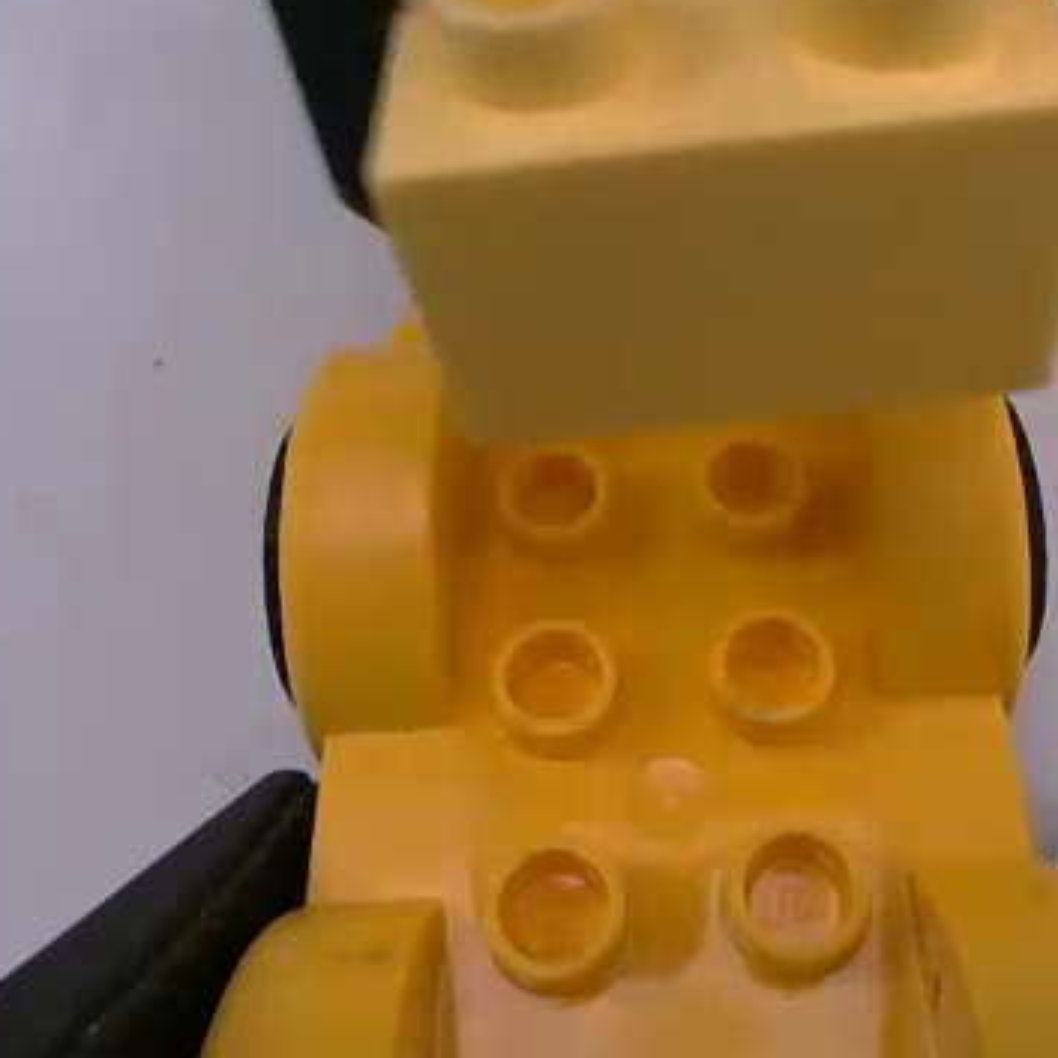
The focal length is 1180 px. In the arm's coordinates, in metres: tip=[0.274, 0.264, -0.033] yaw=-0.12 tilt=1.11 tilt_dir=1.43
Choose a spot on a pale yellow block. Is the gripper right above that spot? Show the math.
Pale yellow block: pixel (726, 271)
Going straight down, the gripper lands at: (692, 834)
Error right in the image: about 0.000 m
Error up in the image: about 0.008 m
Image right, in the arm's axes = (cos(yaw), sin(yaw)) = (cos(-0.12), sin(-0.12)) = (0.993, -0.120)
Image up, in the arm's axes = (-sin(yaw), cos(yaw)) = (0.120, 0.993)
Move = error right * image right + error up * image up = 0.000 * (0.993, -0.120) + 0.008 * (0.120, 0.993) = (0.001, 0.008) m
Goal = tip + move = (0.274, 0.264) + (0.001, 0.008) = (0.275, 0.272) m
Length of the move = sqrt(0.001^2 + 0.008^2) = 0.008 m
Lined up (within 0.02 m)? 0.008 < 0.02, so yes
